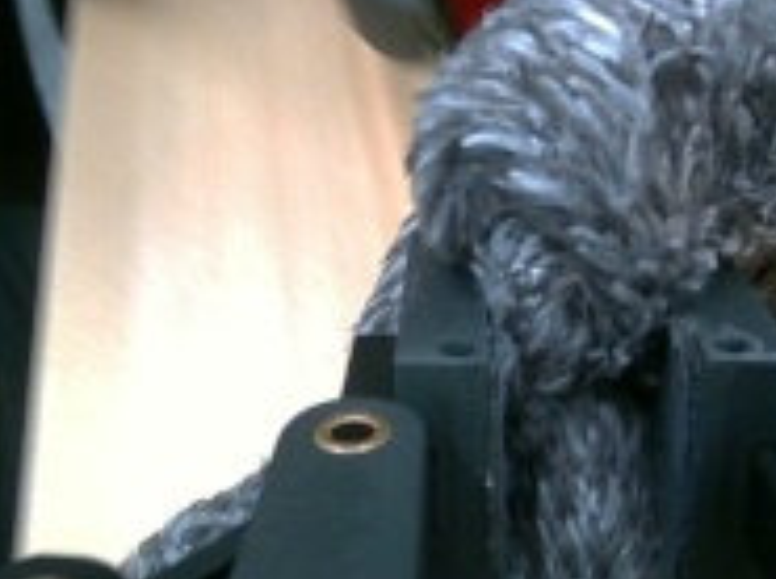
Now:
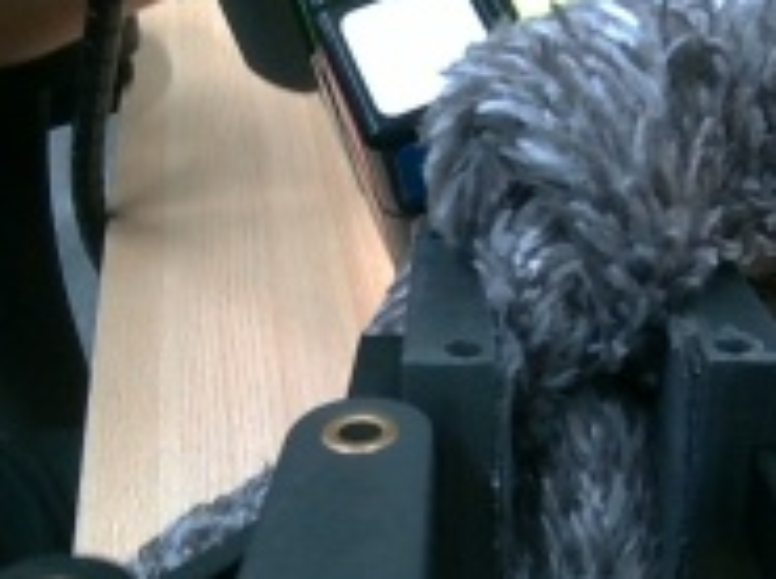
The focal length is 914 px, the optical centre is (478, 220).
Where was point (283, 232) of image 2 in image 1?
[276, 8]
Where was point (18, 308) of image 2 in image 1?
out of view
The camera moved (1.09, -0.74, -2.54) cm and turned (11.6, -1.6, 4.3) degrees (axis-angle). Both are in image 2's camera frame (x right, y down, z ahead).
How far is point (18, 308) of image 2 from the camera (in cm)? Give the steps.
Match in image 1: out of view, so can't triangulate
Depth: about 47.7 cm
